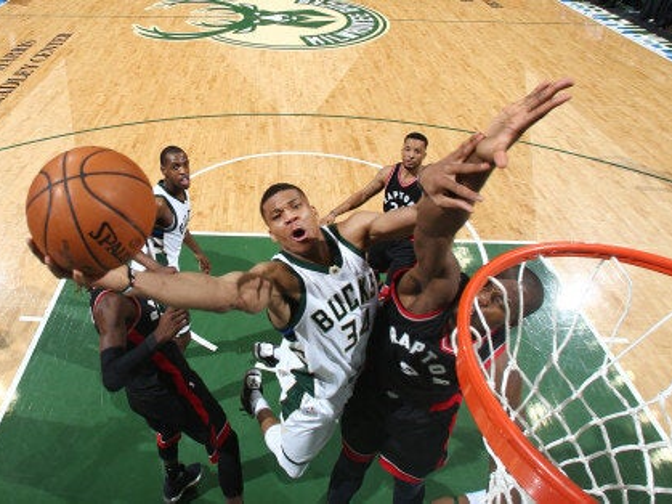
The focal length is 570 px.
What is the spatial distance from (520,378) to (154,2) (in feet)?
47.7

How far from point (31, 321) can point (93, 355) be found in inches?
31.0

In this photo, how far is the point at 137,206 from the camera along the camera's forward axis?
2275mm

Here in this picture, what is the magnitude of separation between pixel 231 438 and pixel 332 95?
291 inches

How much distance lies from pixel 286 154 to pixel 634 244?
418 centimetres

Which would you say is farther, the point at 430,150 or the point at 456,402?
the point at 430,150

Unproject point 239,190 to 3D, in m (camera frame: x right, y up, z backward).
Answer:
(-1.15, 0.74, -6.78)

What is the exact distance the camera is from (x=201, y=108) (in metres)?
8.83

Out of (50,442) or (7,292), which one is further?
(7,292)

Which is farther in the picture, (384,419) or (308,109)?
(308,109)

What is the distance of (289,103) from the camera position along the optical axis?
9125mm

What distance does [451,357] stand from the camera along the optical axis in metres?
2.55

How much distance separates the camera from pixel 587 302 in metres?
5.34

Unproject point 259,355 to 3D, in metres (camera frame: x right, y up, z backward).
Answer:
(-0.55, -0.73, -4.05)

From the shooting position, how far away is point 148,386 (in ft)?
9.35

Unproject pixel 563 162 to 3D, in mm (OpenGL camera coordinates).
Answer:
(3040, 1196, -8000)

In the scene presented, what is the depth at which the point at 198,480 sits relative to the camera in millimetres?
3473

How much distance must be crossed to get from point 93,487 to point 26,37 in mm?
11004

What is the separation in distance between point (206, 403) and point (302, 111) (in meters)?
6.52

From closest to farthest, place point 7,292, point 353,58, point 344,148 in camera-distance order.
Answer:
point 7,292 → point 344,148 → point 353,58

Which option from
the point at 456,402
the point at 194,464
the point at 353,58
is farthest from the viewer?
the point at 353,58

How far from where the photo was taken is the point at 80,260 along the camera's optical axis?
2.10 meters

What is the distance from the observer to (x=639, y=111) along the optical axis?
31.9ft
